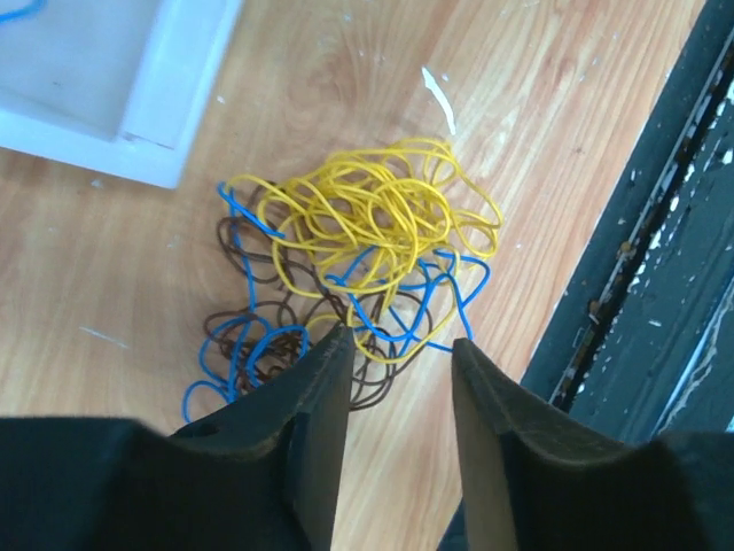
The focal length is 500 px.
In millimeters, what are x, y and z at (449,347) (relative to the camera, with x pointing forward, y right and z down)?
(268, 45, 39)

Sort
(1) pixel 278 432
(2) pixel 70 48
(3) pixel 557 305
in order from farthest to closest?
(3) pixel 557 305
(2) pixel 70 48
(1) pixel 278 432

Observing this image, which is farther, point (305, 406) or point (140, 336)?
point (140, 336)

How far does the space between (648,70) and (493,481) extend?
10.13 inches

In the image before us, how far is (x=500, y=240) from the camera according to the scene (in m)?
0.260

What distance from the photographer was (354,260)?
24.9 centimetres

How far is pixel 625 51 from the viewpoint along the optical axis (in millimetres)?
249

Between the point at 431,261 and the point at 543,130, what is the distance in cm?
8.9

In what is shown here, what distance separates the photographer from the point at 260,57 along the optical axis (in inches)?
8.85

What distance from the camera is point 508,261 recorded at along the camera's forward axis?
263 millimetres

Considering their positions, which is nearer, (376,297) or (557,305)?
(376,297)

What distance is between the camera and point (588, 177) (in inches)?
10.23

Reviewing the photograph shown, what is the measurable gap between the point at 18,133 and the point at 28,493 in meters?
0.154

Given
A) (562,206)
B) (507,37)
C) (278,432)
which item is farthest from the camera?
(562,206)

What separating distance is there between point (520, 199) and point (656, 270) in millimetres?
101

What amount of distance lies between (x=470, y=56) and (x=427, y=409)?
7.28 inches

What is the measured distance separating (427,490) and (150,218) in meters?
0.208

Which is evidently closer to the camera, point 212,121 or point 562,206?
point 212,121

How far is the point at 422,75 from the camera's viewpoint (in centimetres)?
23.6

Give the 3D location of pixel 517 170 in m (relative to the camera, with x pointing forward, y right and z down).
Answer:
(0.253, 0.079, -0.055)

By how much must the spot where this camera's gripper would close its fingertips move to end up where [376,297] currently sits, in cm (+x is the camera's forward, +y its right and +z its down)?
(10.7, -0.5, -0.9)

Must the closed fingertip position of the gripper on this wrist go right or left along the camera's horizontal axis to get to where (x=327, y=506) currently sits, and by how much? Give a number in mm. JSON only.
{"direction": "left", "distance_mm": 20}

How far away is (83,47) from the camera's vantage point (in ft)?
0.695

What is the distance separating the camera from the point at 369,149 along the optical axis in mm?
240

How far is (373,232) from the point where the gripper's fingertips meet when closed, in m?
0.100

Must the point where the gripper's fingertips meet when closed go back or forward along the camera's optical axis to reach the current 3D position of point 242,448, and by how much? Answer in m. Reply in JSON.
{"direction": "back", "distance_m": 0.088}

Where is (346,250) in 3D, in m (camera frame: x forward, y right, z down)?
(0.243, -0.009, -0.012)
